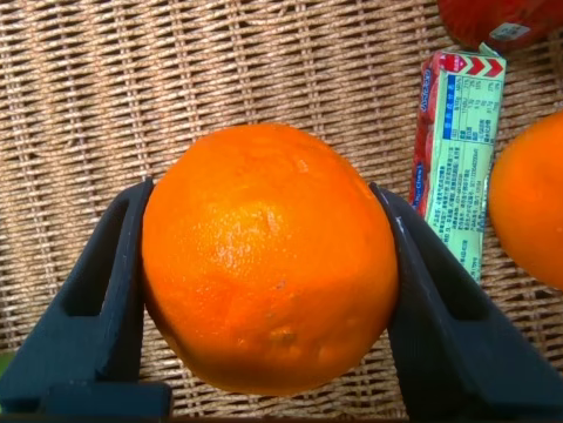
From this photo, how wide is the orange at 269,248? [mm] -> approximately 57 mm
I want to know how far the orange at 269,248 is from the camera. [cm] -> approximately 7.6 cm
